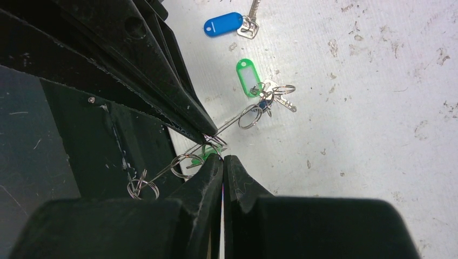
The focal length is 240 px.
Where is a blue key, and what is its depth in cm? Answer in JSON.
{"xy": [224, 24], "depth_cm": 28.3}
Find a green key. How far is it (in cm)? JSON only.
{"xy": [247, 73], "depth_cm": 29.0}
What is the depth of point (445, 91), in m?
0.287
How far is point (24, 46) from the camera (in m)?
0.079
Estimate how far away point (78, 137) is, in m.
0.299
